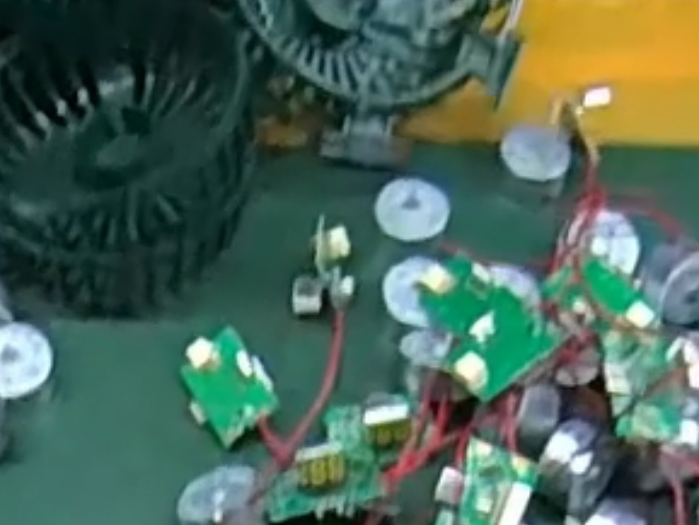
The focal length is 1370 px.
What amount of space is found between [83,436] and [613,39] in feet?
0.87

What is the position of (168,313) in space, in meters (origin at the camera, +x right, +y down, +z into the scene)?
(-0.056, 0.016, 0.417)

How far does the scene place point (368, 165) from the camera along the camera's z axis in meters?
0.46

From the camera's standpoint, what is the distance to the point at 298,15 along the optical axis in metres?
0.45

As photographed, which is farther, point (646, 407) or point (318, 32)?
point (318, 32)

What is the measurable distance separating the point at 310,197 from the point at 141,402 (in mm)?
95

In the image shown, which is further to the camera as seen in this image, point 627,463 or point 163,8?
point 163,8

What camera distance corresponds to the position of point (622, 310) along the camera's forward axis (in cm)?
39.1

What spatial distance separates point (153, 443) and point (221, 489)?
3.7 cm

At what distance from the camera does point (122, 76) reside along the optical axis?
0.45 m

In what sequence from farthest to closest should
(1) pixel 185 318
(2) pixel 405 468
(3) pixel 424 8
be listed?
(3) pixel 424 8
(1) pixel 185 318
(2) pixel 405 468

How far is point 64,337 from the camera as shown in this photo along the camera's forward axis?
0.41 m

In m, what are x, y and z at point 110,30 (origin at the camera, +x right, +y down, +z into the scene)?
(-0.076, -0.074, 0.429)

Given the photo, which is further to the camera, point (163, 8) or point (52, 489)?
point (163, 8)

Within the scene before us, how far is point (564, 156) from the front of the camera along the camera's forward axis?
0.46 meters

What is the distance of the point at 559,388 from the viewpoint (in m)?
0.39

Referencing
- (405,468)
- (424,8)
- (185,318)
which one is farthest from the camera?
(424,8)

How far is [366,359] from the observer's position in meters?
0.42

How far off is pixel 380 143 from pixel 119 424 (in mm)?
136

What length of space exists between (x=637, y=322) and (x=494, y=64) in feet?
0.35

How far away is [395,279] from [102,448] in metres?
0.10

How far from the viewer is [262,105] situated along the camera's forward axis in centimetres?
44.0

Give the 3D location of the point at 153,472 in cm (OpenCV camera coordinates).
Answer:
(-5.5, 6.0, 38.3)
